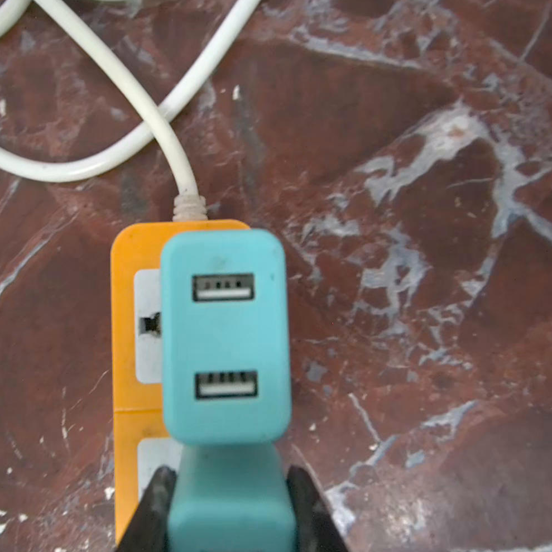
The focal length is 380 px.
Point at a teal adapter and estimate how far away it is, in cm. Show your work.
Location: (226, 384)
Edge pixels: (162, 339), (288, 336)
Apparent size = sqrt((288 - 162)**2 + (339 - 336)**2) = 126 px
Actual size ~ 2.5 cm
Depth = focal length * actual size / apparent size = 380 * 2.5 / 126 = 7.5 cm
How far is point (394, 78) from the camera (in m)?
0.153
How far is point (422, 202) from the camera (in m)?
0.149
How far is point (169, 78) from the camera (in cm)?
16.0
